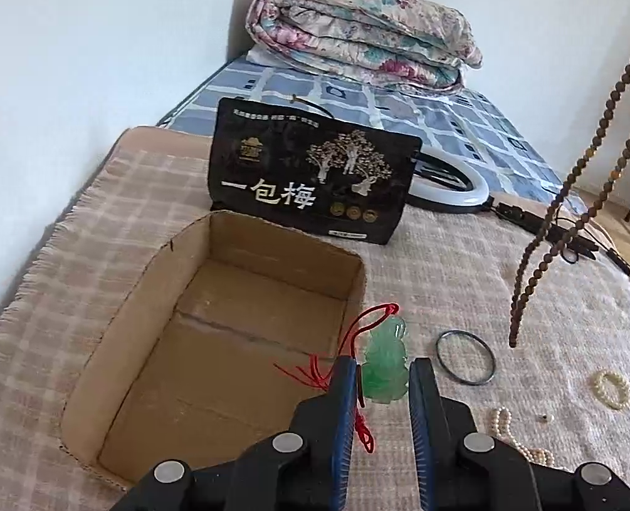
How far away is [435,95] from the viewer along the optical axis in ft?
3.771

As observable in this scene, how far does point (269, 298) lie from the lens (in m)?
0.373

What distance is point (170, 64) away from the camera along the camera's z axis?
0.675 metres

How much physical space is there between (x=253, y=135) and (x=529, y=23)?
1596 millimetres

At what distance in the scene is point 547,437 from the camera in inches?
11.70

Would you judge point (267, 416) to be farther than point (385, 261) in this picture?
No

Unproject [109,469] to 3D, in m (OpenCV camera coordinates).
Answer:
(-0.156, 0.149, 0.220)

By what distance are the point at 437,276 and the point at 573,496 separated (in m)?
0.418

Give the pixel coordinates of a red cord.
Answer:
(392, 307)

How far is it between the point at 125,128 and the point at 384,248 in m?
0.461

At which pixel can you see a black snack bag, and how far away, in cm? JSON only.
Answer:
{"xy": [310, 176], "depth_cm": 43.9}

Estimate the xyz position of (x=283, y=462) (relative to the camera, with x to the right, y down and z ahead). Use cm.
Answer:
(-0.8, 4.1, 6.9)

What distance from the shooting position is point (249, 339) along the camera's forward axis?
1.092 feet

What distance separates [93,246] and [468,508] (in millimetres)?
435

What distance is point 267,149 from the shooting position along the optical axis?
1.384 ft

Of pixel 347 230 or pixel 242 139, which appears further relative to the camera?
pixel 347 230

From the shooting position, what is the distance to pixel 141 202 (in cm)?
46.1

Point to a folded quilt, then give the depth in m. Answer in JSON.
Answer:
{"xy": [360, 32], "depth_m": 1.024}

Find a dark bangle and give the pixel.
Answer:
(465, 358)

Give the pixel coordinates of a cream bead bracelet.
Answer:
(612, 389)

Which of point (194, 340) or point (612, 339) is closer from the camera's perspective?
point (194, 340)

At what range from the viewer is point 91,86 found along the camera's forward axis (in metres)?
0.420

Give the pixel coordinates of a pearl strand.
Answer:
[504, 434]
